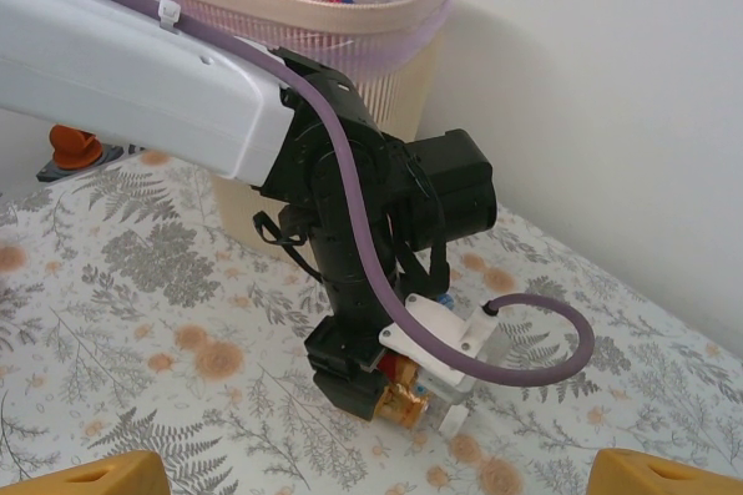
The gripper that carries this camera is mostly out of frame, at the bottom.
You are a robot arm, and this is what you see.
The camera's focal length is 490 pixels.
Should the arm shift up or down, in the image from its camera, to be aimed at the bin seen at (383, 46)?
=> Up
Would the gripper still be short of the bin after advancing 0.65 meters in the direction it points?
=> Nope
